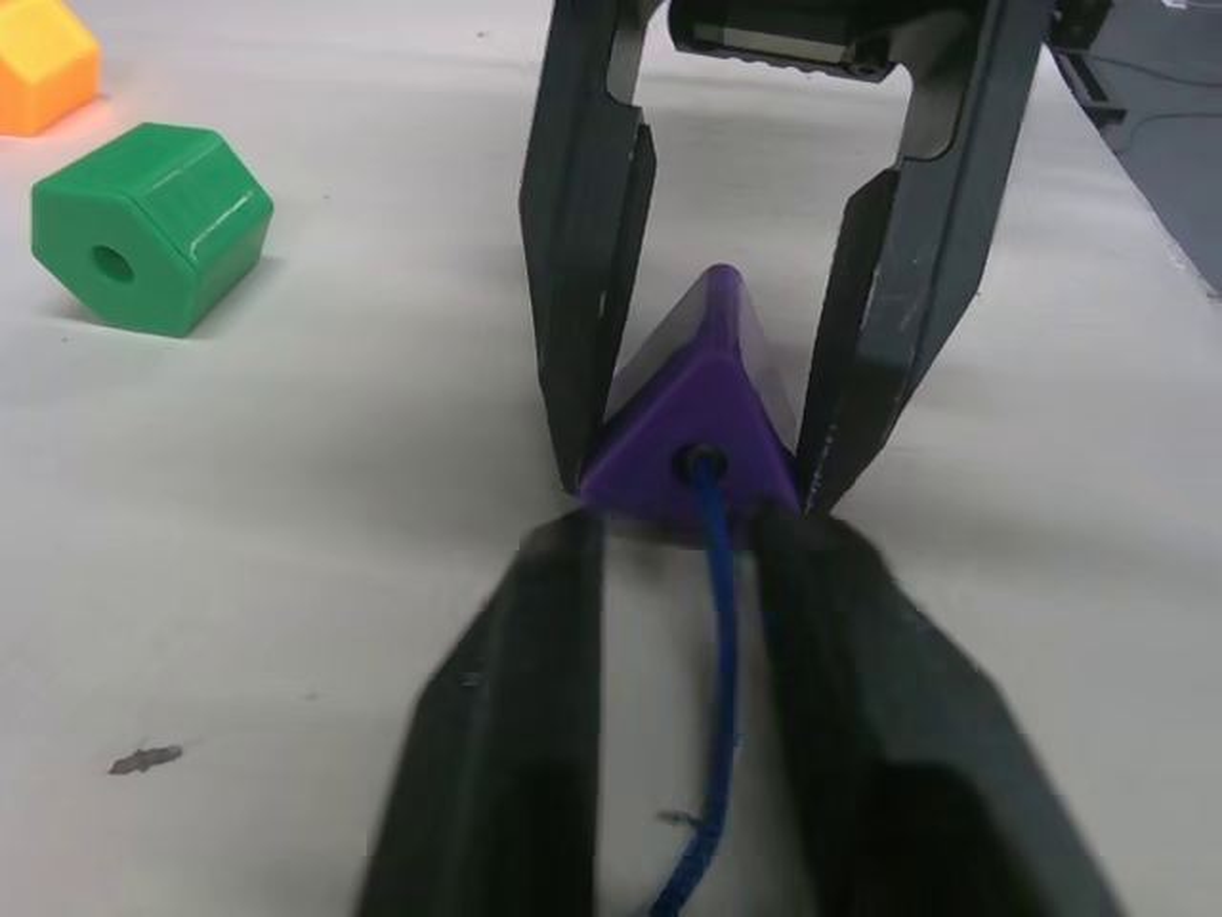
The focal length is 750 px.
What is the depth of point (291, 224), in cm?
17.3
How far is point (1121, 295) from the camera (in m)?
0.164
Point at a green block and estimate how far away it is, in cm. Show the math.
Location: (149, 228)
Edges: (74, 296), (227, 143)
Size in the image = √((227 - 74)² + (296 - 143)²) = 216 px
True size ≈ 4.0 cm
Distance from the camera = focal length · true size / size in the image = 750 · 4.0 / 216 = 13.9 cm
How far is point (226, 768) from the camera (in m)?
0.087
